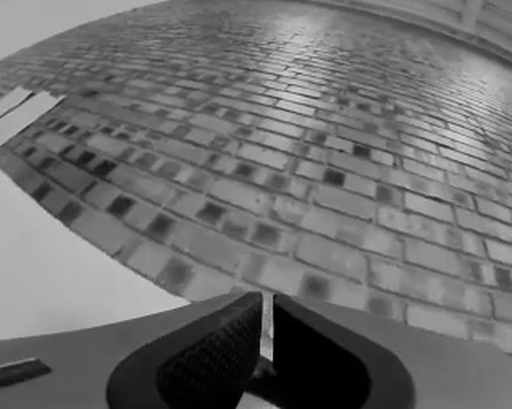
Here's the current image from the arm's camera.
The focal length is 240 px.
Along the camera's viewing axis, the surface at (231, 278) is 35.7 centimeters out.
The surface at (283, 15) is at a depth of 168.4 centimeters.
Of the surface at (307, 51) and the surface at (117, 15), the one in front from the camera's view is the surface at (307, 51).
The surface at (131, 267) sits 36.0 centimeters from the camera.
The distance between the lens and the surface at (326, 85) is 78.2 centimeters.
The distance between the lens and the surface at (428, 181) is 49.1 centimeters.
